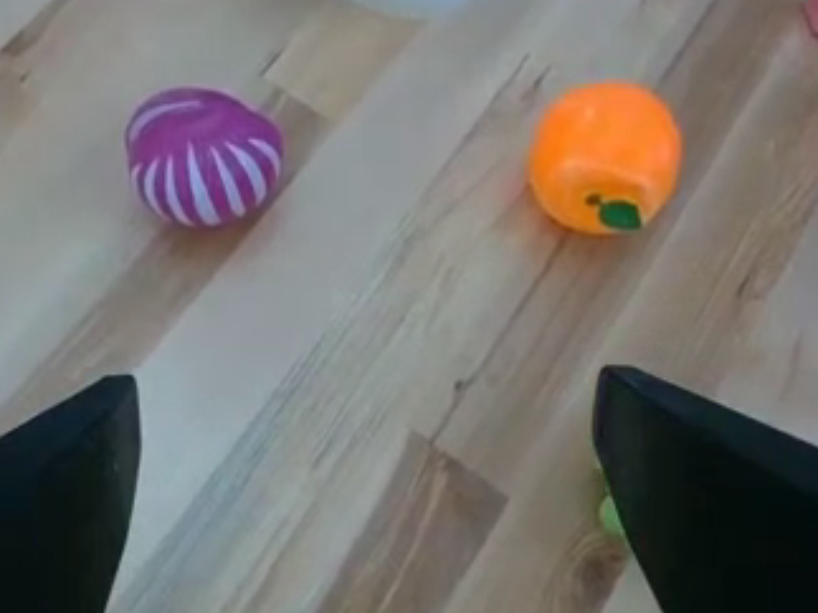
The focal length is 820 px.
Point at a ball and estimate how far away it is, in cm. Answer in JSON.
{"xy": [206, 150], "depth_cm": 27.3}
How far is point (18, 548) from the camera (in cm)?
7.0
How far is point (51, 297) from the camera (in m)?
0.30
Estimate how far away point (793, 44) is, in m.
0.36
